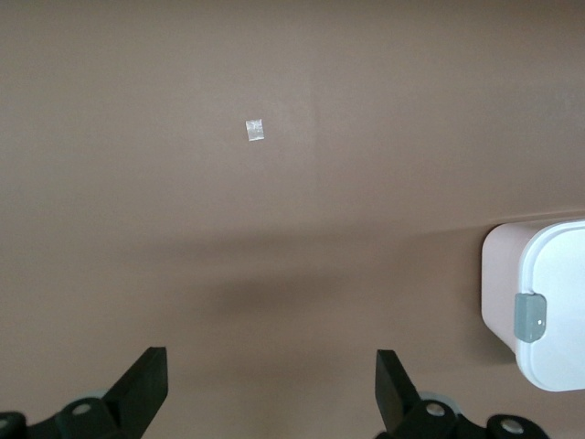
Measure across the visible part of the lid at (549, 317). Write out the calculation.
Real size ≈ 22.6 cm
Edge pixels: (549, 226), (549, 390)
Size in the image = 390 - 226 = 164 px
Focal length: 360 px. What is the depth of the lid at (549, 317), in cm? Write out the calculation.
Distance from the camera = focal length * real size / size in the image = 360 * 22.6 / 164 = 49.6 cm
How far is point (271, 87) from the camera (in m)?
0.53
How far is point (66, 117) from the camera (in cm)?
51.7
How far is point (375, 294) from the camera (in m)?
0.60
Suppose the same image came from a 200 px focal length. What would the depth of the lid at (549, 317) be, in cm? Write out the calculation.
Distance from the camera = focal length * real size / size in the image = 200 * 22.6 / 164 = 27.6 cm
